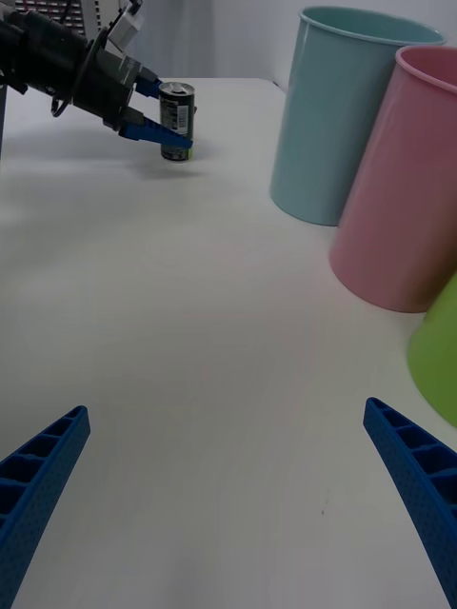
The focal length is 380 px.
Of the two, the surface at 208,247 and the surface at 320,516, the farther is the surface at 208,247.
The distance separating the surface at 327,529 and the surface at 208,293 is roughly 23.2 cm.
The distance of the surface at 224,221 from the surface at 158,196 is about 9.8 cm.
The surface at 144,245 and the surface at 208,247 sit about 7.5 cm from each other.
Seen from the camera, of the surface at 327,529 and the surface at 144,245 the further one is the surface at 144,245.
